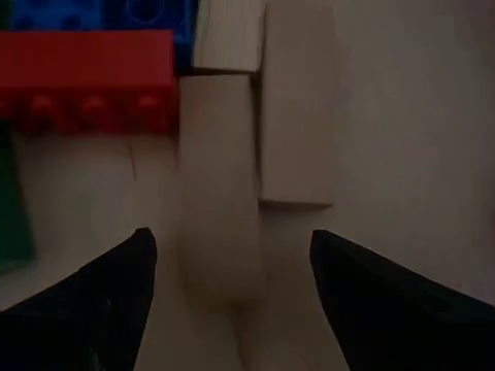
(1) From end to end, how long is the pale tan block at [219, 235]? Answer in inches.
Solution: approximately 3.0 inches
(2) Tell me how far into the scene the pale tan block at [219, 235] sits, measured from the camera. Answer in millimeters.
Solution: approximately 109 millimeters
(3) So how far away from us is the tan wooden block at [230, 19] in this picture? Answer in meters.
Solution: approximately 0.120 meters
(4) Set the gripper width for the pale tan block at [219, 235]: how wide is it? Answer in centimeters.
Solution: approximately 2.5 centimeters
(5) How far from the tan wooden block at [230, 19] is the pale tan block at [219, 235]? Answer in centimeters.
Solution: approximately 7.8 centimeters
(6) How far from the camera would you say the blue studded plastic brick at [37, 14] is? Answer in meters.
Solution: approximately 0.115 meters
